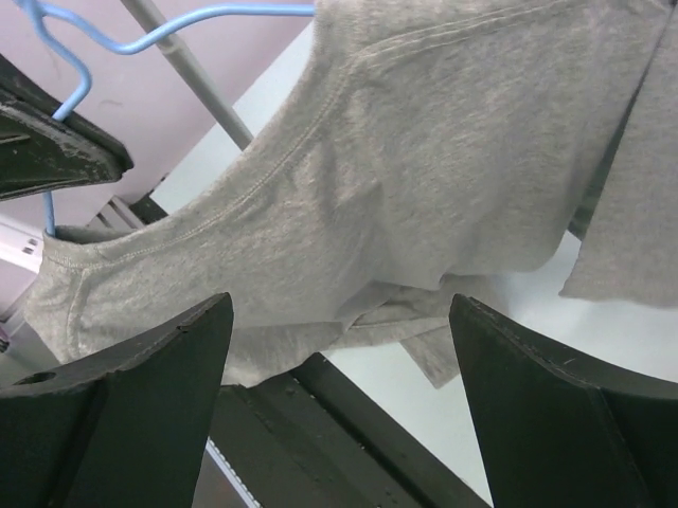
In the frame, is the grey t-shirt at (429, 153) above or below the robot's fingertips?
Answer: above
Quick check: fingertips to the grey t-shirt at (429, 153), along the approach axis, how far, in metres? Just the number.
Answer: 0.087
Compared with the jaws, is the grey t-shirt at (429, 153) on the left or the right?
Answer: right
